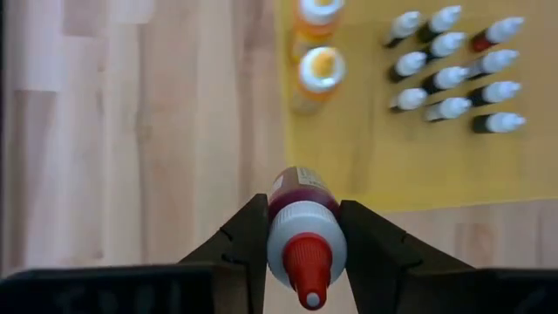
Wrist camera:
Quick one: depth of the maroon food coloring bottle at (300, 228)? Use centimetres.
About 9.0 centimetres from the camera.

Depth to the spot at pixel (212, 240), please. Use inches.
2.7 inches.

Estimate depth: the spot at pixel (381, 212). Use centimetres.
28.3 centimetres or so.

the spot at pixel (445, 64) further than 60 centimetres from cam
no

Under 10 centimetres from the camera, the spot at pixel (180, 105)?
no

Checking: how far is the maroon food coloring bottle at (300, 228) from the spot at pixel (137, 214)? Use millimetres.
roughly 240 millimetres

